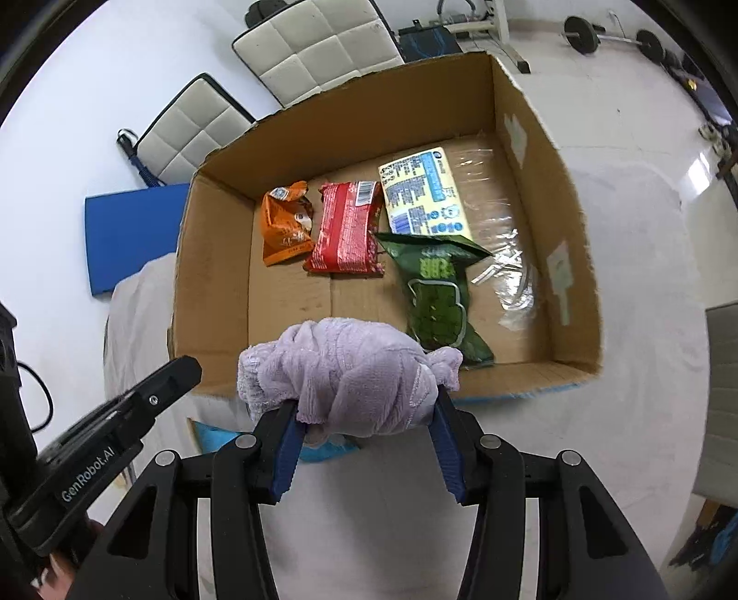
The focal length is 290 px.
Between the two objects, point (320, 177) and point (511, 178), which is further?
point (320, 177)

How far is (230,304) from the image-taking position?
30.7cm

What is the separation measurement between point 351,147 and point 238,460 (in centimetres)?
30.2

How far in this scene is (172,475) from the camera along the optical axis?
51 mm

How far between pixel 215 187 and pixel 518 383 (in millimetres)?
368

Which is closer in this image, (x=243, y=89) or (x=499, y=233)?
(x=499, y=233)

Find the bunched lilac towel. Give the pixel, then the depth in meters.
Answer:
(351, 374), 0.087 meters

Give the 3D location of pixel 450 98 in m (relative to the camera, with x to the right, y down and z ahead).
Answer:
(0.076, -0.189, 0.209)

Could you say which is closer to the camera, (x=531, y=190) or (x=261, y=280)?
(x=531, y=190)

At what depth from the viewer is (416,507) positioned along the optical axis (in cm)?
21.7

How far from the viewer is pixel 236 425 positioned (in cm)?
31.9

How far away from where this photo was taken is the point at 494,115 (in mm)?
221

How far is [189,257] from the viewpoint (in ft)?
0.86

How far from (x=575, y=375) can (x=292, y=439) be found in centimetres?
13.5

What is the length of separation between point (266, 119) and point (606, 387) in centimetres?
40.1

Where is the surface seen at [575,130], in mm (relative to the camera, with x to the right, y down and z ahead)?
(237, -199, 218)

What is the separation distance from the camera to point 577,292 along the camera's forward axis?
0.440 feet

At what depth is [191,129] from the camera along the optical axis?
62.6cm
